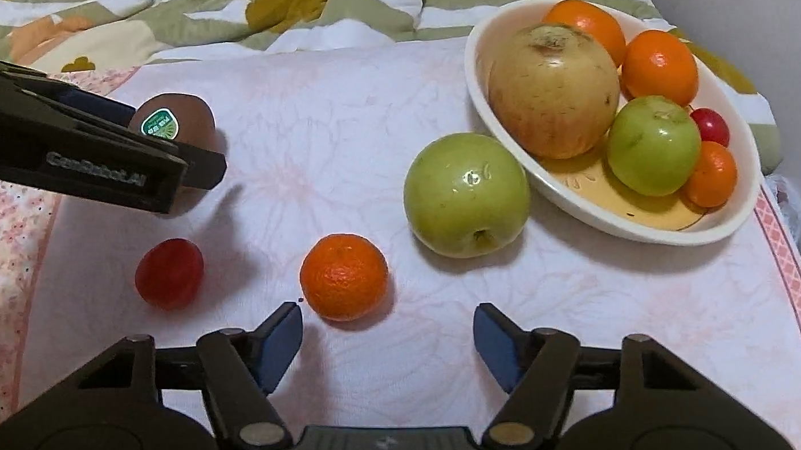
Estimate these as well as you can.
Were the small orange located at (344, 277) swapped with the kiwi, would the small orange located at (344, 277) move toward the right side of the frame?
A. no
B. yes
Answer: A. no
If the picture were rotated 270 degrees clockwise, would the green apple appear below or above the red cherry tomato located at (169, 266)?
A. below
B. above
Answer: B. above
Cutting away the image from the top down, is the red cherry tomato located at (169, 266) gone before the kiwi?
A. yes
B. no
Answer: B. no
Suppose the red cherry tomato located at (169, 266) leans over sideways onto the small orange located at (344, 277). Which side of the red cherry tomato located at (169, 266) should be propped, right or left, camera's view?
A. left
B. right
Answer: B. right
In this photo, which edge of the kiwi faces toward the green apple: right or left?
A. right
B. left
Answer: A. right
